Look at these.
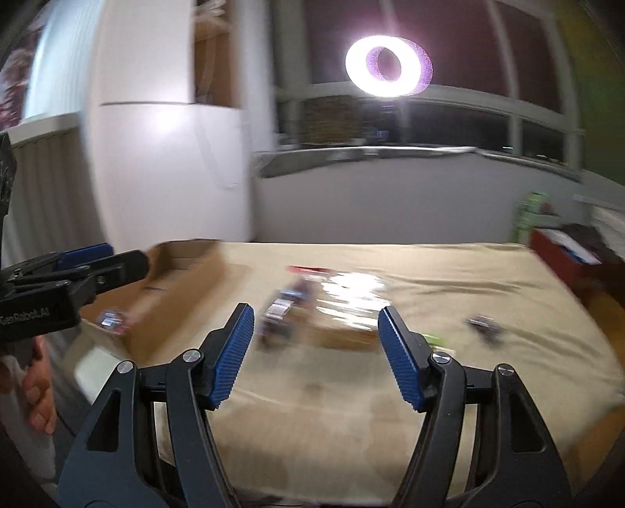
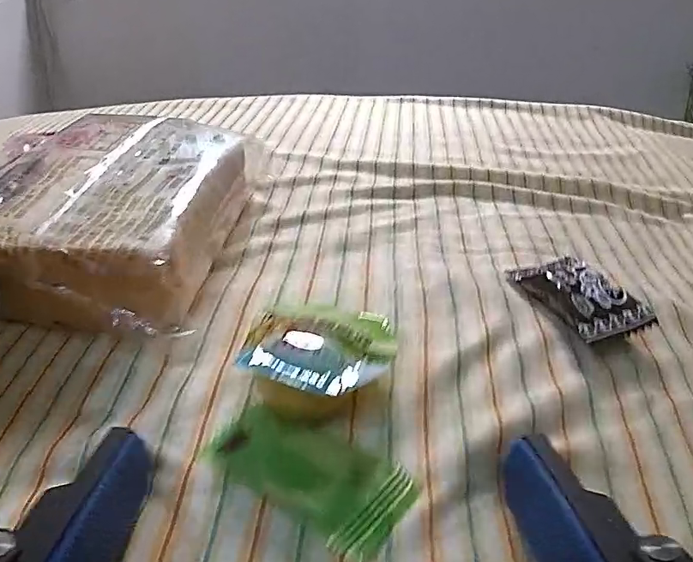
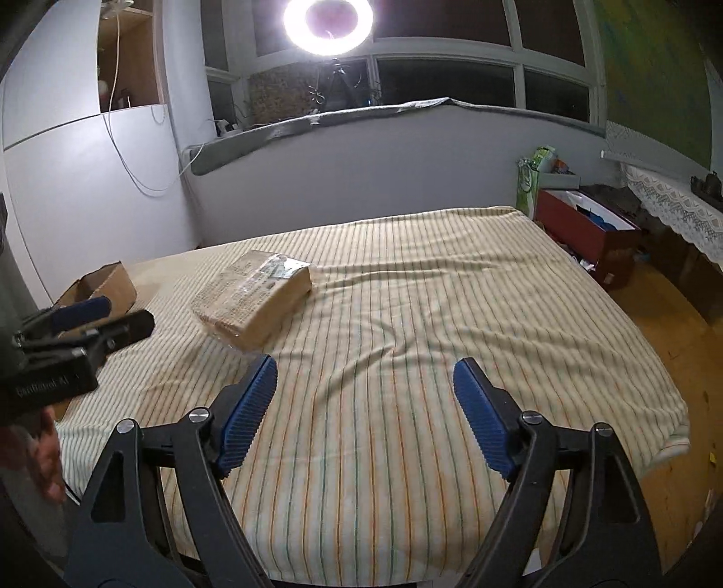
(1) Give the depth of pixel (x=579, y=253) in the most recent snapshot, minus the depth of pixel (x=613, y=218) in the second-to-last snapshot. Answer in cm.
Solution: 32.4 cm
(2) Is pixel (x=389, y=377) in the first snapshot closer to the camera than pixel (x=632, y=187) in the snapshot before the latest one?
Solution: Yes
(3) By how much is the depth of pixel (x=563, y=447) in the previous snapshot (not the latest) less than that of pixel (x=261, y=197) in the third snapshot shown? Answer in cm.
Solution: 67.4 cm
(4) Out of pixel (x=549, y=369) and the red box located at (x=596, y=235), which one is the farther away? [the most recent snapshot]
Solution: The red box located at (x=596, y=235)
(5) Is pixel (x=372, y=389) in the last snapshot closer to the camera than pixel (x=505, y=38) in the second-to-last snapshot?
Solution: Yes
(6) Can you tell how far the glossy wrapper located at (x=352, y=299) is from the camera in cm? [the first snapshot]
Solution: 26.5 cm
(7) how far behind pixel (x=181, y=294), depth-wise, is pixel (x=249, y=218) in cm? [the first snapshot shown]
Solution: 64.2 cm
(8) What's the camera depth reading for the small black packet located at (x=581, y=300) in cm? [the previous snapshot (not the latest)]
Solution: 14.7 cm
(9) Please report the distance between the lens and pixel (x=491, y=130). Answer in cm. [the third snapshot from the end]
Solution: 116.8 cm
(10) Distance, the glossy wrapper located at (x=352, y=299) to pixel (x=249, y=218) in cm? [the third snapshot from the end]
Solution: 73.9 cm
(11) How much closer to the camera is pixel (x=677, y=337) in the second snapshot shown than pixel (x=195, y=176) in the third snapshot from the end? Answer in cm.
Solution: 45.4 cm
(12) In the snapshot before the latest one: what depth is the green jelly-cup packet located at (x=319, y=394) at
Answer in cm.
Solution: 11.0 cm
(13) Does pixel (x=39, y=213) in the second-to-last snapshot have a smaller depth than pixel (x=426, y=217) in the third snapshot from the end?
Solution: Yes
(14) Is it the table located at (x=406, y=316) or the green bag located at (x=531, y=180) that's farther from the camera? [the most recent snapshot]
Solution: The green bag
